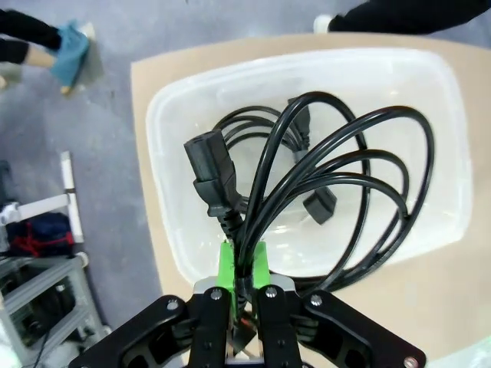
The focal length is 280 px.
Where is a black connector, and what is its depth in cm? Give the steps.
Pixel: (319, 205)
Edges: (310, 214), (333, 194)
Size in pixels = √((333 - 310)² + (214 - 194)²) = 30 px
Real size ≈ 3.7 cm
Distance = focal length × real size / size in pixels = 280 × 3.7 / 30 = 34.5 cm
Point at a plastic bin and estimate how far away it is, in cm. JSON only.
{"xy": [370, 78], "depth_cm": 29.4}
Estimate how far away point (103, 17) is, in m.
1.208
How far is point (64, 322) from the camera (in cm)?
108.1
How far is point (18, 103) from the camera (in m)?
1.303
